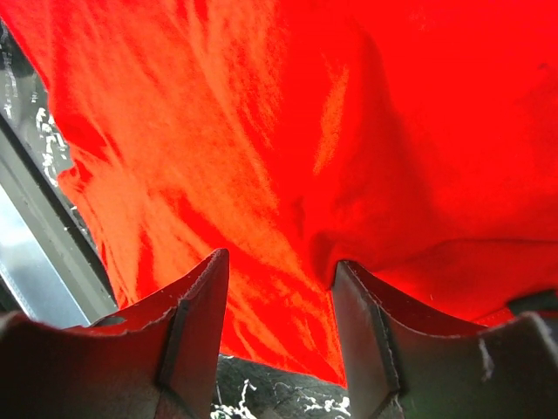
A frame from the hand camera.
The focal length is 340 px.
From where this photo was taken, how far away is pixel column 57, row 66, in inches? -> 10.3 inches
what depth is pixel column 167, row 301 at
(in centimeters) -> 9.0 centimeters
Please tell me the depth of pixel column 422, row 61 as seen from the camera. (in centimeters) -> 11.4 centimeters
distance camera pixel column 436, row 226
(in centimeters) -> 13.2 centimeters
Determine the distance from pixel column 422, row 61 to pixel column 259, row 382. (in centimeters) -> 24.8 centimeters
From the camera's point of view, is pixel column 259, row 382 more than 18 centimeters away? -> yep
